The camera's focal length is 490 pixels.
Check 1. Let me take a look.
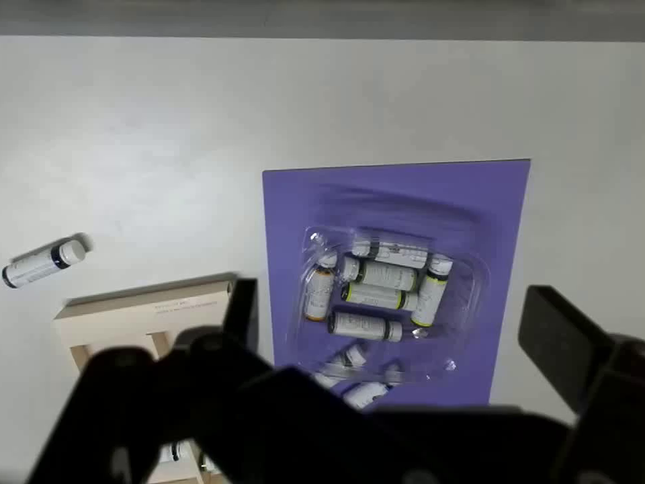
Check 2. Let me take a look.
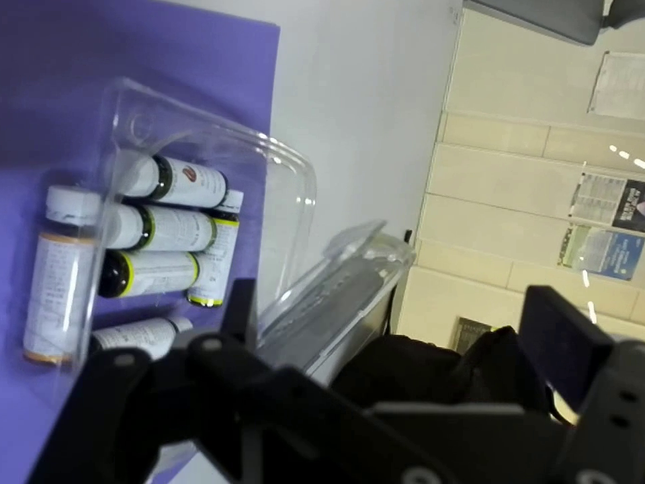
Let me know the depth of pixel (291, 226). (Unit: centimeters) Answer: 46 cm
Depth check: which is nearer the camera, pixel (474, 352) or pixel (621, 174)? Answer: Pixel (474, 352)
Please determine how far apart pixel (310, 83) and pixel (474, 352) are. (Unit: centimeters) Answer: 57 cm
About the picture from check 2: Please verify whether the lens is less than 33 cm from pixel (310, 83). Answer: No
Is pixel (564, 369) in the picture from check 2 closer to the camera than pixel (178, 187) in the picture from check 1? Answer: Yes
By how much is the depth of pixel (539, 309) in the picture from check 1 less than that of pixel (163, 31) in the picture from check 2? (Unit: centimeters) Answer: 10 cm
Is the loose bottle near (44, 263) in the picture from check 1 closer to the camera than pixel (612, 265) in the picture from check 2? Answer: Yes
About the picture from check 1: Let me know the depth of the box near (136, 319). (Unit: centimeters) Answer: 49 cm
